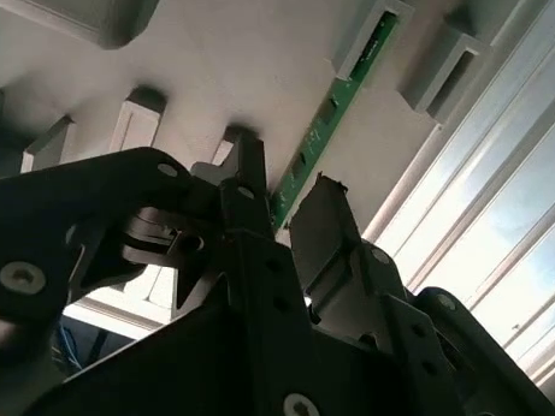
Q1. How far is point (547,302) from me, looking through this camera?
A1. About 29.4 cm.

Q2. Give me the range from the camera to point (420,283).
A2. 28.7 cm or so.

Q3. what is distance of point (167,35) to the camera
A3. Its depth is about 20.5 cm.

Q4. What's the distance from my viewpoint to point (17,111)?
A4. Point (17,111) sits about 22.4 cm away.

